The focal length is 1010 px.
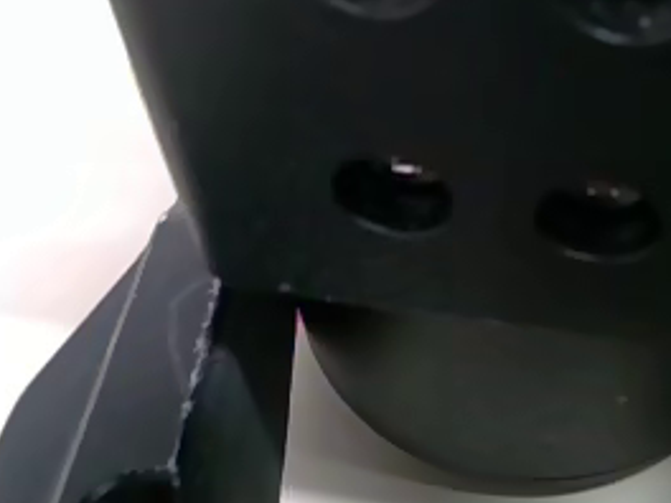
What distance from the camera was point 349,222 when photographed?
5.9 cm

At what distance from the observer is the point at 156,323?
2.75 inches

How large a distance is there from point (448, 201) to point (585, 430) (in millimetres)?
32

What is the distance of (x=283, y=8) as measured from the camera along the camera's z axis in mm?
50

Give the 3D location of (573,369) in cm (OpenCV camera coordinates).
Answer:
(1.9, 0.9, 7.9)

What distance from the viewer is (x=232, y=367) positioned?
70mm

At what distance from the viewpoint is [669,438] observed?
0.284 feet

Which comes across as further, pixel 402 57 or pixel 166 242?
pixel 166 242

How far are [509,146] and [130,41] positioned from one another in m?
0.021

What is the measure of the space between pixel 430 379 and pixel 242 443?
17mm

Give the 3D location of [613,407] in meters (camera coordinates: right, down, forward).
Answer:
(0.022, 0.012, 0.080)

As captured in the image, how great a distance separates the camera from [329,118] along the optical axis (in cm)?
5.4

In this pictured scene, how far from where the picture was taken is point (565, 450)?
8.3cm

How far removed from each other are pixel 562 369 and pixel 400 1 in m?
0.039

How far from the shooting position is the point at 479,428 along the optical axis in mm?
82

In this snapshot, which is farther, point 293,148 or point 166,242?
point 166,242

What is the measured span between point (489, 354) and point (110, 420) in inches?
1.15

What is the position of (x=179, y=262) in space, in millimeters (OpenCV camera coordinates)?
(-11, 1, 74)

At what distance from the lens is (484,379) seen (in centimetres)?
8.0
